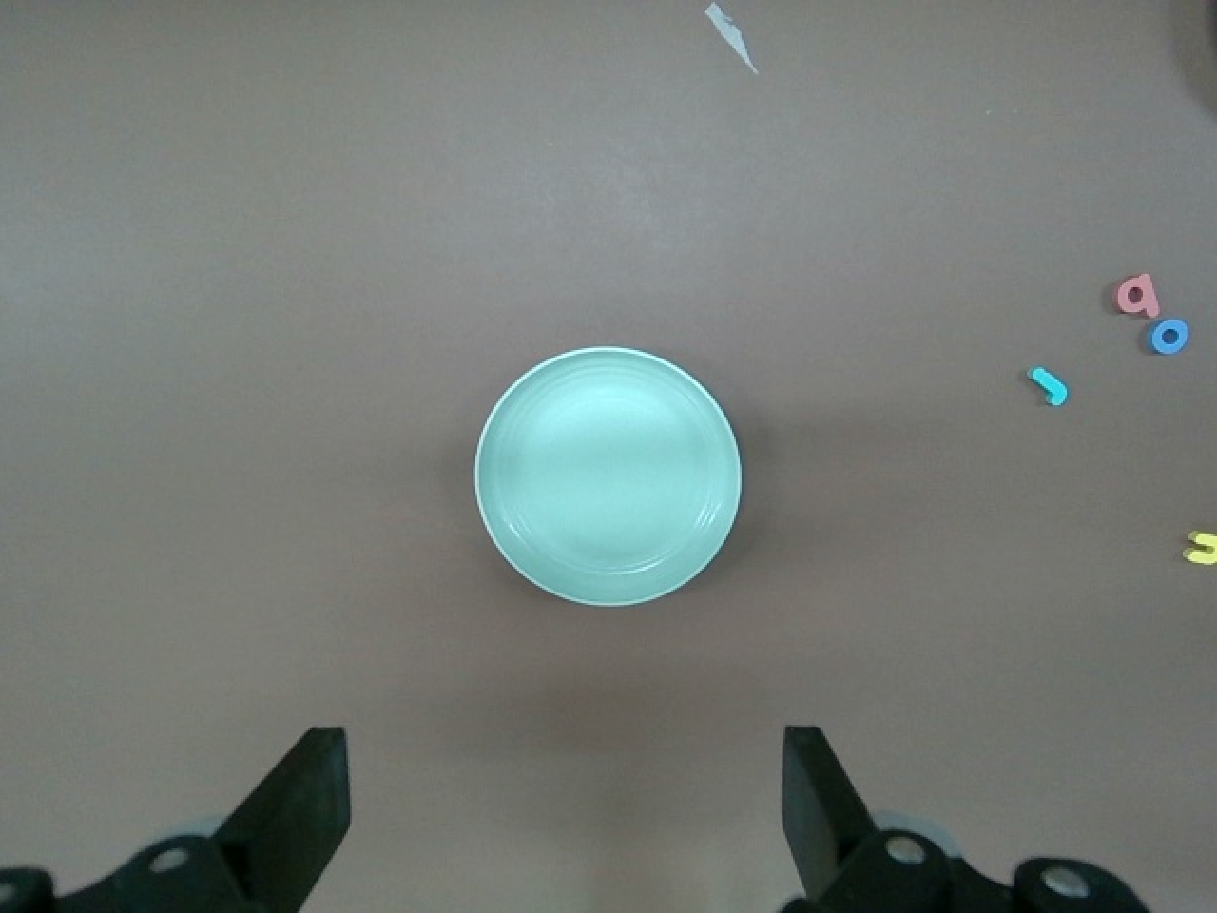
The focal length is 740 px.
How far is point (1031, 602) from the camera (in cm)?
57.7
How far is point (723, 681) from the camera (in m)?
0.603
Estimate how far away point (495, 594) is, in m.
0.595
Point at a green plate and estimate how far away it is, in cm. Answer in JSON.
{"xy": [605, 474], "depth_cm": 56.5}
